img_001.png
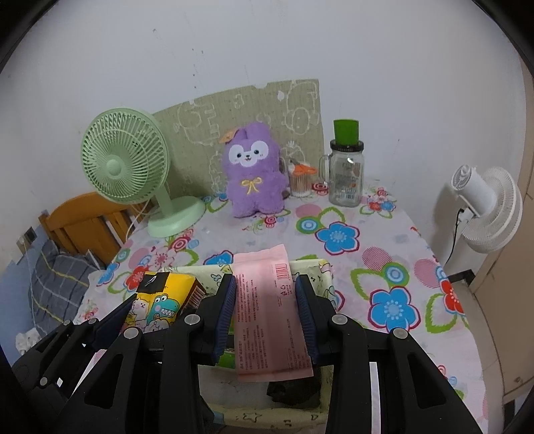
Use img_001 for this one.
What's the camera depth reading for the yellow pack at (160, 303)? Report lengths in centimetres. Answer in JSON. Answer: {"answer_cm": 10.9}
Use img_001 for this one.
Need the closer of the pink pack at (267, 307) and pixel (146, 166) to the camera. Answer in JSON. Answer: {"answer": "pink pack at (267, 307)"}
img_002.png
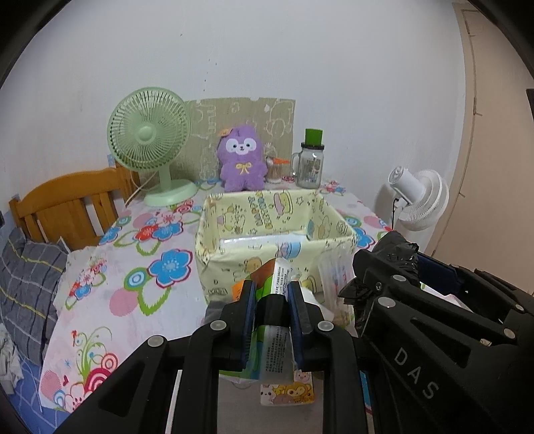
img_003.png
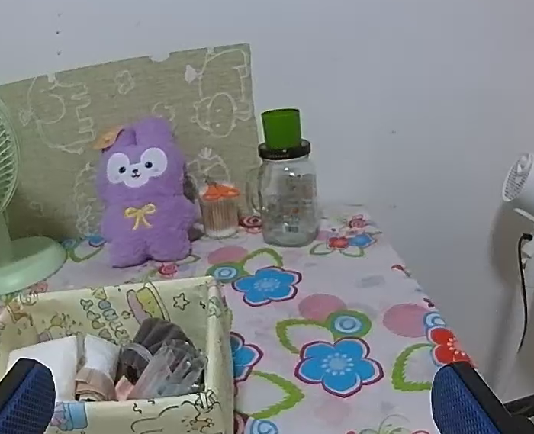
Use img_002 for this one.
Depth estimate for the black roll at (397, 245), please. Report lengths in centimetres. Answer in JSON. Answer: {"answer_cm": 12.3}
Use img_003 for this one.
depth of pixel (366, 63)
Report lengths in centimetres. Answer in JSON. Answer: {"answer_cm": 72.4}
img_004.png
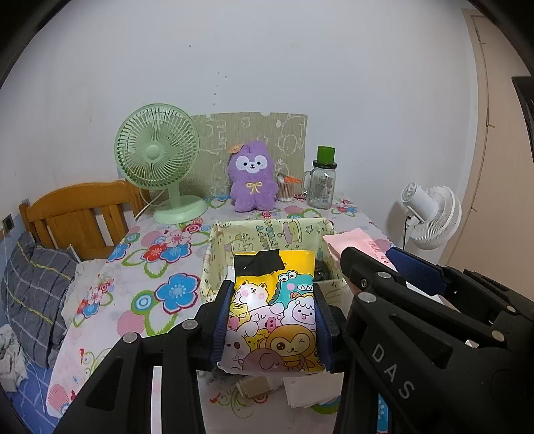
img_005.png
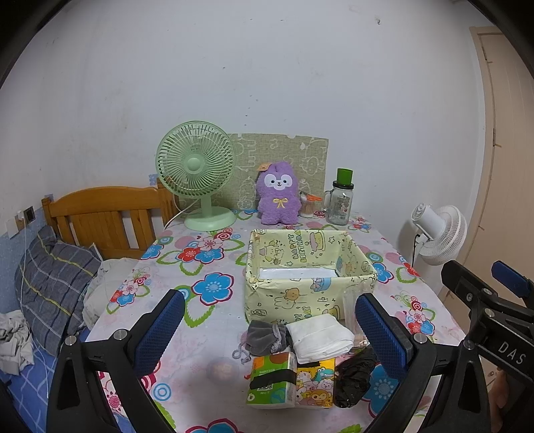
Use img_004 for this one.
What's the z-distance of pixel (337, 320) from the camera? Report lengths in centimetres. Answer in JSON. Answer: {"answer_cm": 7.7}
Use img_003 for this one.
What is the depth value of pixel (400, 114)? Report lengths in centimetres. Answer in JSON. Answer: {"answer_cm": 75.9}
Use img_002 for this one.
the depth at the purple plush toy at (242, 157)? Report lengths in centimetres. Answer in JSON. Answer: {"answer_cm": 55.7}
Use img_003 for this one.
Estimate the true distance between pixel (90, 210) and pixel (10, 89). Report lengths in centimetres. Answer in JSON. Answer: {"answer_cm": 25.2}
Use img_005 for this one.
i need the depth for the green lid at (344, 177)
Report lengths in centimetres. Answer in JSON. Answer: {"answer_cm": 60.7}
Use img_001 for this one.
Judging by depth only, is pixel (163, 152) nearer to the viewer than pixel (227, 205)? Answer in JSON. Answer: {"answer": true}
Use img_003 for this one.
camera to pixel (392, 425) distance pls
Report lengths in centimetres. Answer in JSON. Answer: {"answer_cm": 34.2}
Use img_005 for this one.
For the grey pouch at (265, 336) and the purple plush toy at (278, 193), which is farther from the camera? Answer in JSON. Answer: {"answer": "purple plush toy"}
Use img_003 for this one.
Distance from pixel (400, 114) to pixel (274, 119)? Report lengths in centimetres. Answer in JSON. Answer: {"answer_cm": 26.7}
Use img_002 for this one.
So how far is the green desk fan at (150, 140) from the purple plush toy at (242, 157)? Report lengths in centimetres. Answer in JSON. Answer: {"answer_cm": 26.4}
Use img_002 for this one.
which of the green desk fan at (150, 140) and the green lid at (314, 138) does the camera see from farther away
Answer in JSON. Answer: {"answer": "green lid"}
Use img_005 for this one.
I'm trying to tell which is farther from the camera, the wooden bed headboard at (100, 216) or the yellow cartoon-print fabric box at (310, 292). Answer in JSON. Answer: {"answer": "wooden bed headboard"}
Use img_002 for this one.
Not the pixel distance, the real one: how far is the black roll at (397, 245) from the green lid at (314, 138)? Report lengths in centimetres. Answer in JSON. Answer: {"answer_cm": 51.1}
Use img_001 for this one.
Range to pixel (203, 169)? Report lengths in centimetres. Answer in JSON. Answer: {"answer_cm": 54.9}
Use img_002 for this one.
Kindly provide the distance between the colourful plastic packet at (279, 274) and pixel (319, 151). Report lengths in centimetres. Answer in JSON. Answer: {"answer_cm": 54.0}
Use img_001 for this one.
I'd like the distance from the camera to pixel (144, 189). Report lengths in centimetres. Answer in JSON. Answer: {"answer_cm": 36.0}
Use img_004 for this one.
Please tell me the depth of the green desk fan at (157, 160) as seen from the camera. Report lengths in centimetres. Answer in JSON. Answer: {"answer_cm": 39.3}
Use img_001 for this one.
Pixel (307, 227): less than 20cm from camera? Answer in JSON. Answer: {"answer": false}
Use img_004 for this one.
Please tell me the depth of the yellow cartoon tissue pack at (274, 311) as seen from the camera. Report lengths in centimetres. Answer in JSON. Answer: {"answer_cm": 9.7}
